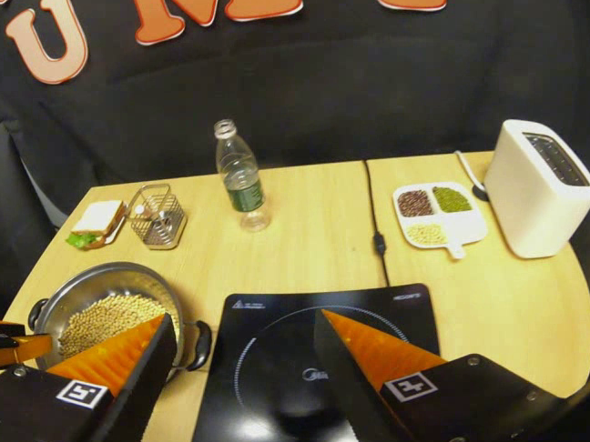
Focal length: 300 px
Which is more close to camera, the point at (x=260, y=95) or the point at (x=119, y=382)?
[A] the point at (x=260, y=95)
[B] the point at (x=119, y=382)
B
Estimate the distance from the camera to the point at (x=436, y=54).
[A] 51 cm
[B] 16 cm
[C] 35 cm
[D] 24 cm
A
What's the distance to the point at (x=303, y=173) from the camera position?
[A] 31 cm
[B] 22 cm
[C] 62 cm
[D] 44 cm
C
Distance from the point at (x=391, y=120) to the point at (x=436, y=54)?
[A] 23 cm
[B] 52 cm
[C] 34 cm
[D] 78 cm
A
